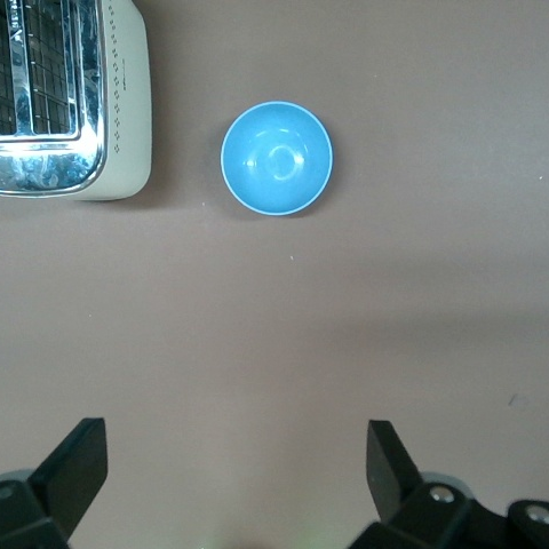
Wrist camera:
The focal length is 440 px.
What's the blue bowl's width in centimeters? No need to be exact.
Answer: 14
